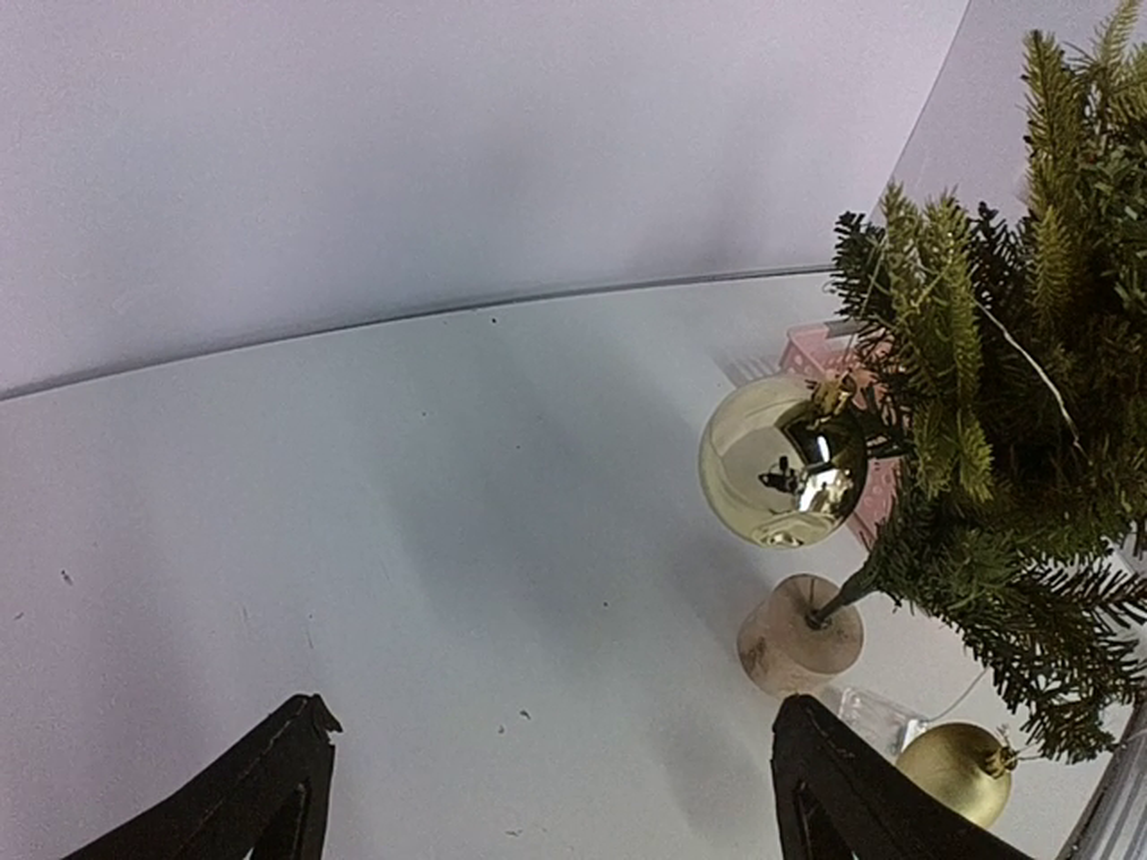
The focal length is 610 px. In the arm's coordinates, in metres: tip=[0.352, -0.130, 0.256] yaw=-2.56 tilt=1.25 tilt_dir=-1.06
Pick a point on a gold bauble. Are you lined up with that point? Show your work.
Gold bauble: at (957, 760)
Going straight down, the gripper lands at: (457, 855)
Gap right in the picture ~ 0.190 m
Gap up in the picture ~ 0.008 m
Picture right, in the arm's axes = (cos(yaw), sin(yaw)) = (cos(-2.56), sin(-2.56)) = (-0.836, -0.549)
Picture up, in the arm's axes = (-sin(yaw), cos(yaw)) = (0.549, -0.836)
Move = gap right * picture right + gap up * picture up = 0.190 * (-0.836, -0.549) + 0.008 * (0.549, -0.836) = (-0.154, -0.111) m
Target = tip + move = (0.352, -0.130) + (-0.154, -0.111) = (0.198, -0.241) m
Distance to move = sqrt((-0.154)**2 + (-0.111)**2) = 0.190 m
Lined up (within 0.02 m)? 0.190 >= 0.02, so no
